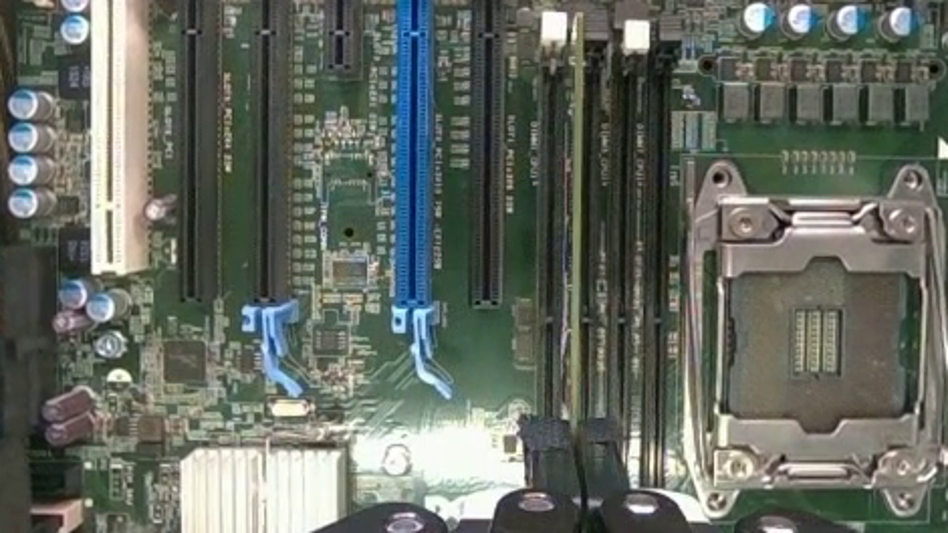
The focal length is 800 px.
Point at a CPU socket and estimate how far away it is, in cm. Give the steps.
Pixel: (819, 376)
Endpoints: (823, 198), (823, 487)
Size in pixels = 487 - 198 = 289 px
True size ≈ 8.3 cm
Depth = focal length · true size / size in pixels = 800 · 8.3 / 289 = 23.0 cm
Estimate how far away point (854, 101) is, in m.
0.226
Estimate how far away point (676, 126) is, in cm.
22.9
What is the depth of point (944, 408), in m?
0.230
